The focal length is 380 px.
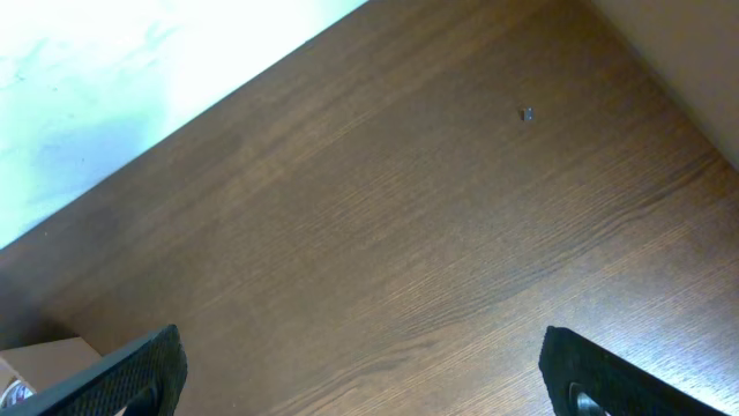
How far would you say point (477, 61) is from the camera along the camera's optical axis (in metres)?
0.467

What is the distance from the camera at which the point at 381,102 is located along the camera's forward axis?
0.483 meters

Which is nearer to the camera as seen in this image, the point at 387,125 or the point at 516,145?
the point at 516,145

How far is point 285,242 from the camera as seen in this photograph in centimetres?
47.6

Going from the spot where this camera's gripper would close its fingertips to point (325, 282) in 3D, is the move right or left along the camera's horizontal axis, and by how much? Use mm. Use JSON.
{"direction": "left", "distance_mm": 50}

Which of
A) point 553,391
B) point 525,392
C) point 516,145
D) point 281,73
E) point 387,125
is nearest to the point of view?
point 553,391

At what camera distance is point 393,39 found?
0.494 m

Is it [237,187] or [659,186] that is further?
[237,187]

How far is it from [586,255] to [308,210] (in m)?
0.325

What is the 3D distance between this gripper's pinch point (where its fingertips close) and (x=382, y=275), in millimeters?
355

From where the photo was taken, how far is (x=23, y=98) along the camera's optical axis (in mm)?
376

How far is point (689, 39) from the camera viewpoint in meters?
0.355

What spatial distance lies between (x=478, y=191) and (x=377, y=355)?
0.225m

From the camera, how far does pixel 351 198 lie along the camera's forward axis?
1.540ft

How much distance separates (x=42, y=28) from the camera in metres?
0.329

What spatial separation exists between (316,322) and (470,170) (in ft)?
0.852

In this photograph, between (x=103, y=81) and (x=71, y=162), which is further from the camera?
(x=71, y=162)

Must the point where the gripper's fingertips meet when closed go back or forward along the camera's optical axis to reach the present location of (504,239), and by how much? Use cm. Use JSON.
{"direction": "forward", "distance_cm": 33.2}

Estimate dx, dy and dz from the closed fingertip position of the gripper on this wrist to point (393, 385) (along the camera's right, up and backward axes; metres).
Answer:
(0.031, -0.168, -0.329)

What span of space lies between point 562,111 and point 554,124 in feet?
0.060

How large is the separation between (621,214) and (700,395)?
0.190 meters

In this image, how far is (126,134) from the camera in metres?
0.491

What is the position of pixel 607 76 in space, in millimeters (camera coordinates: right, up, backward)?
(283, 152, -434)

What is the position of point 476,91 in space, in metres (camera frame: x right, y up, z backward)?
(0.136, 0.141, -0.461)

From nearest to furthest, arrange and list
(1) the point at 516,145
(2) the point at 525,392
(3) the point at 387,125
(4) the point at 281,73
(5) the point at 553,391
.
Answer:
1. (5) the point at 553,391
2. (2) the point at 525,392
3. (1) the point at 516,145
4. (3) the point at 387,125
5. (4) the point at 281,73

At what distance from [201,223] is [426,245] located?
0.300 m

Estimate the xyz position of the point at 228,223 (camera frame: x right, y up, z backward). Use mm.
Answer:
(-183, -23, -495)
